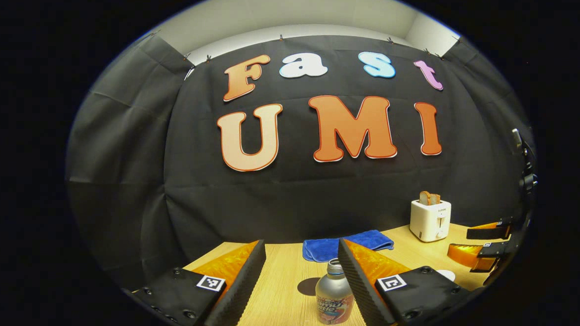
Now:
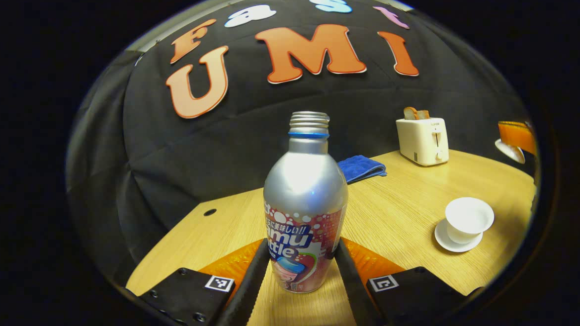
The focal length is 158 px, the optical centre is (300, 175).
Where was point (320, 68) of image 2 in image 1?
[359, 152]
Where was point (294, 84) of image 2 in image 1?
[335, 165]
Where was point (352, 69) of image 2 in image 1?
[385, 153]
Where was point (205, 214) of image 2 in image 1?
hidden
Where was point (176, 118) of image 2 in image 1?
[222, 164]
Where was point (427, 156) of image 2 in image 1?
[429, 235]
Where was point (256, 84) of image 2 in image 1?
[302, 156]
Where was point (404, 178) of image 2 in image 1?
[407, 252]
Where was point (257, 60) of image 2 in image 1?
[306, 130]
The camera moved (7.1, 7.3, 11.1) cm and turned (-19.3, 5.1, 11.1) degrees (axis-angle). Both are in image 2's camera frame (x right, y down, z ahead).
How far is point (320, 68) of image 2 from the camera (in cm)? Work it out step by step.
In image 1: (359, 152)
Lens distortion: too large to triangulate
Depth ~ 41.1 cm
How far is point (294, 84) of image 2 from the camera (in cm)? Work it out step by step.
In image 1: (335, 165)
Lens distortion: too large to triangulate
Depth ~ 43.2 cm
